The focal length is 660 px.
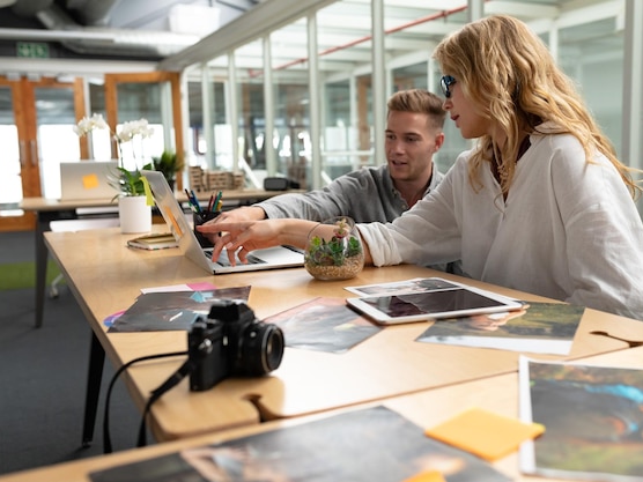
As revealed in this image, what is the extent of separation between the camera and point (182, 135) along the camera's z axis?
1009cm

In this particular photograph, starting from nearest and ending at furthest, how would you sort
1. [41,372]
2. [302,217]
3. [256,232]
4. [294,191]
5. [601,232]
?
[601,232] < [256,232] < [302,217] < [41,372] < [294,191]

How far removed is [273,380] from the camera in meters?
0.84

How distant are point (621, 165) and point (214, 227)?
998mm

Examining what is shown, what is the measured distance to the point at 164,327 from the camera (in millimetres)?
1099

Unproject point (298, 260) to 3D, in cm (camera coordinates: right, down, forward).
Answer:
(-6, 5, 175)

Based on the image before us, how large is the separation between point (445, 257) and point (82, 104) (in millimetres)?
9404

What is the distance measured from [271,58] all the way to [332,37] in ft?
3.74

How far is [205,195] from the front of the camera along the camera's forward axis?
4995 millimetres

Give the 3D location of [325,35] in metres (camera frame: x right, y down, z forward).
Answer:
(0.04, -1.98, 6.30)

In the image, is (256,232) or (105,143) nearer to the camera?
(256,232)

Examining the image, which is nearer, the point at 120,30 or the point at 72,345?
the point at 72,345

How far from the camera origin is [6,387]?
3.09 m

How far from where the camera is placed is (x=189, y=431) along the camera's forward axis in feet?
2.26

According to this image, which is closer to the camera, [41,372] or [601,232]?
[601,232]

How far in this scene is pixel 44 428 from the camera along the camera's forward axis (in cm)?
261

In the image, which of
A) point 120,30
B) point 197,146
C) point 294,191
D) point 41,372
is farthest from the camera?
point 197,146

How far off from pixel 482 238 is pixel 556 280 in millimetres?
240

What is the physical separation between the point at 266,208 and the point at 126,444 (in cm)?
104

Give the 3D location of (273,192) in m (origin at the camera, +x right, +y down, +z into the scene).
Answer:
(-0.40, -0.40, 5.42)

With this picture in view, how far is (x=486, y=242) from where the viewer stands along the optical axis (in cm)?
166

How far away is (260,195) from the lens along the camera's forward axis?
5143mm

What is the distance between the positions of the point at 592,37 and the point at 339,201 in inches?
78.8
